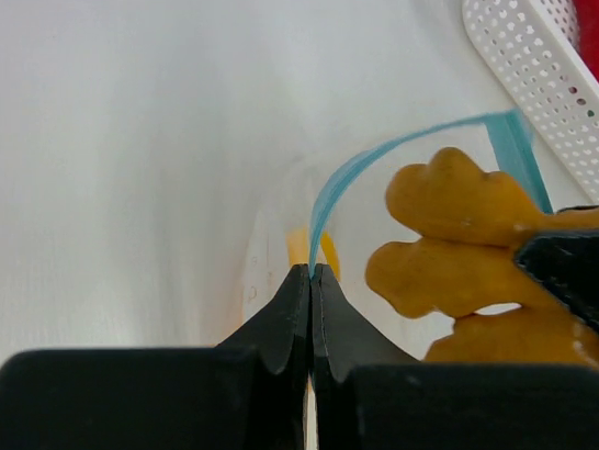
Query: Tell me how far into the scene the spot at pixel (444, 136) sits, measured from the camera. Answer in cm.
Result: around 36 cm
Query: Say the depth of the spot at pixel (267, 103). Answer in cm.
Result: around 31 cm
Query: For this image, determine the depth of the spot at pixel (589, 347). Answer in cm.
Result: around 12 cm
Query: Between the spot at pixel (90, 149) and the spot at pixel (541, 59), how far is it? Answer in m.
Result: around 0.33 m
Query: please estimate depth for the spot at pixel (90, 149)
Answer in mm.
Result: around 273 mm
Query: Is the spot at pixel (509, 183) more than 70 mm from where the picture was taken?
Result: yep
